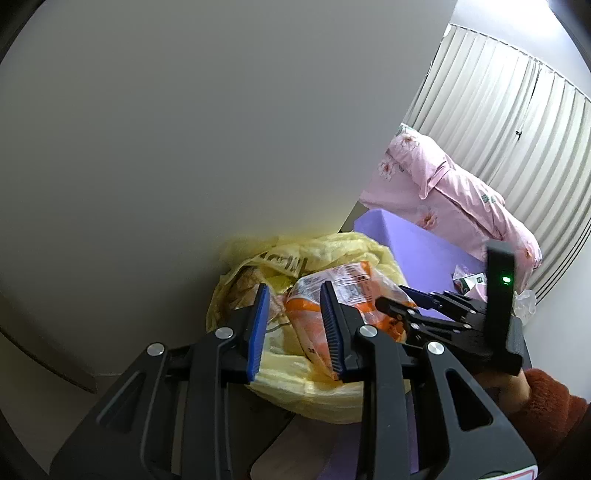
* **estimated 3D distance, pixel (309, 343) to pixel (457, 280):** 0.403 meters
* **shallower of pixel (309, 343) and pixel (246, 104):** pixel (246, 104)
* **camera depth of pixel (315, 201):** 0.257 meters
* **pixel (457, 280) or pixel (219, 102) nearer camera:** pixel (219, 102)
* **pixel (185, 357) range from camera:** 0.063 meters
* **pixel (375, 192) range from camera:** 1.045 meters
